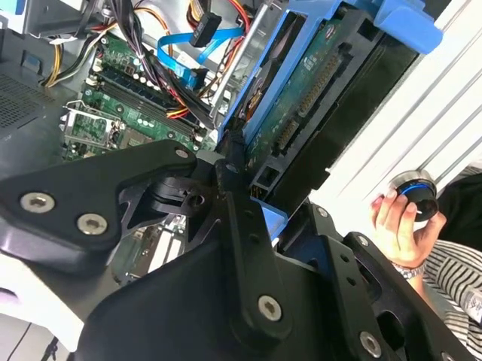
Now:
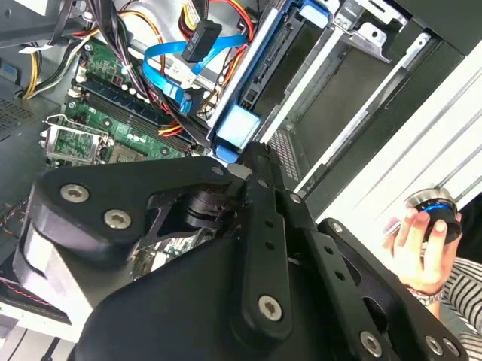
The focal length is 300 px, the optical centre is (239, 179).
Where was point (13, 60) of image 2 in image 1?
[37, 52]
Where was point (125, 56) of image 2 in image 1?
[139, 46]
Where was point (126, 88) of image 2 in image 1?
[138, 77]
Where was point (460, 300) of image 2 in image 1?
[446, 281]
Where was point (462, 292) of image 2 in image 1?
[449, 273]
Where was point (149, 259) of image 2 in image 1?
[156, 234]
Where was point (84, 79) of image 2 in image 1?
[101, 68]
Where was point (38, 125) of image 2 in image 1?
[59, 110]
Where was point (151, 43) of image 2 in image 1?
[160, 36]
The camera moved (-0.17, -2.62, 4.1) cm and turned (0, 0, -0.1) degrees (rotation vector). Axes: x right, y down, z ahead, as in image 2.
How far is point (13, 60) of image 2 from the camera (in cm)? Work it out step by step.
In image 1: (37, 52)
Lens distortion: small
Without the rotation = (37, 52) rotated by (0, 0, 0.1) degrees = (37, 52)
Shift in x = 37 − 13 = 24 px
Pixels from centre = 37 − 239 = -202 px
Depth = (focal length × move right − pixels from centre × move ahead) ÷ shift = (300 × (-0.17) − (-202) × 4.1) ÷ 24 = (-51 − (-828.2)) ÷ 24 = 777.2 ÷ 24 = 32.4 cm
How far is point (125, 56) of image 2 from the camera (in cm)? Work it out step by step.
In image 1: (139, 46)
Lens distortion: small
Without the rotation = (139, 46) rotated by (0, 0, 0.1) degrees = (139, 46)
Shift in x = 139 − 125 = 14 px
Pixels from centre = 139 − 239 = -100 px
Depth = (focal length × move right − pixels from centre × move ahead) ÷ shift = (300 × (-0.17) − (-100) × 4.1) ÷ 14 = (-51 − (-410)) ÷ 14 = 359 ÷ 14 = 25.6 cm
